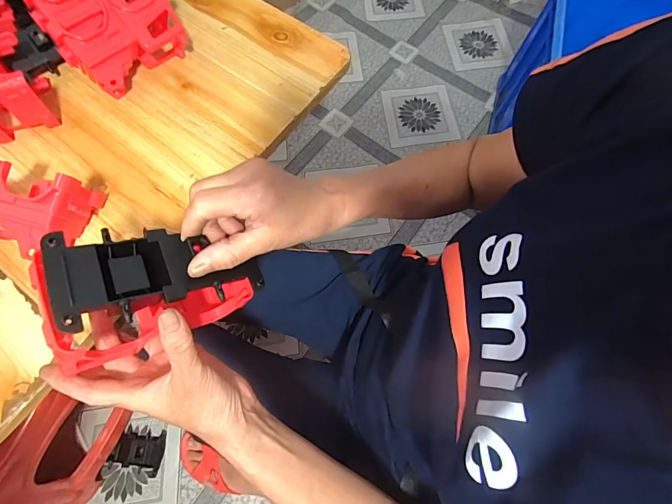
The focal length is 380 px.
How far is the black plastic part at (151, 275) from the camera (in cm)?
27.6
